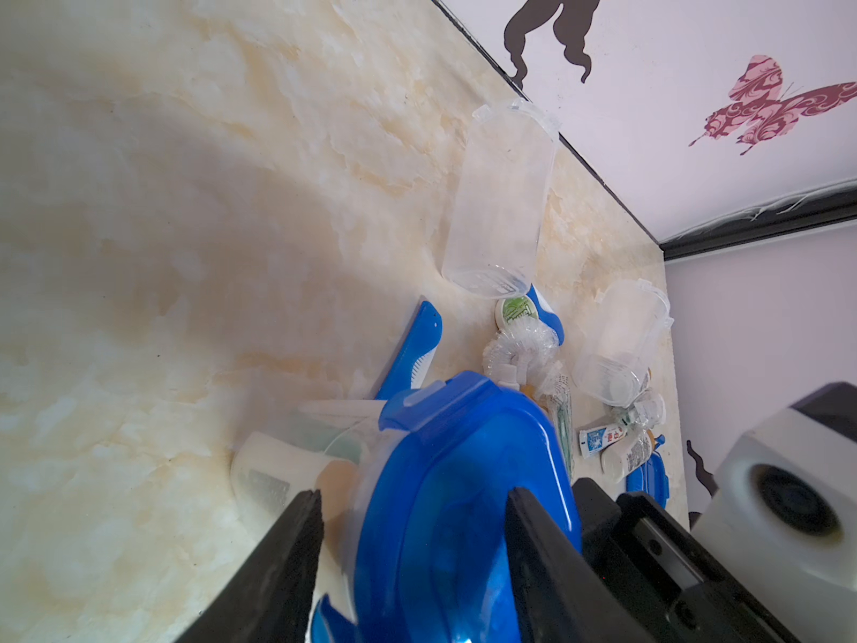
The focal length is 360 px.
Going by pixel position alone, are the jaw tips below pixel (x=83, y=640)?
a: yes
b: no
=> b: no
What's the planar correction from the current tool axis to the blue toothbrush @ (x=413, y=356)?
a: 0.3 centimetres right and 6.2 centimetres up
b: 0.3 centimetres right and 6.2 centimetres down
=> b: 0.3 centimetres right and 6.2 centimetres down
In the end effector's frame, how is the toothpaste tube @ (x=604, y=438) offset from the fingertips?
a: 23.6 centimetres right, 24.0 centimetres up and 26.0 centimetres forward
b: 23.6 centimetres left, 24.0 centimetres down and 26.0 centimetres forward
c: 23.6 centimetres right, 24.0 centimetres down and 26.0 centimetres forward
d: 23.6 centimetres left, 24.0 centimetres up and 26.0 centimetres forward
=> c: 23.6 centimetres right, 24.0 centimetres down and 26.0 centimetres forward
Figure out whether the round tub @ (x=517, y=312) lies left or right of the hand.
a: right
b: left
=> a: right
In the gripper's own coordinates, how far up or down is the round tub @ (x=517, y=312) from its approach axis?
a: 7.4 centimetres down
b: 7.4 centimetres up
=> a: 7.4 centimetres down
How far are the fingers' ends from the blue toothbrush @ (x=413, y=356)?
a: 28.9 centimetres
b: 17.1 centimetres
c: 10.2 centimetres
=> b: 17.1 centimetres
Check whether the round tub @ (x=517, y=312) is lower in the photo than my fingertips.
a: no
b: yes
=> a: no
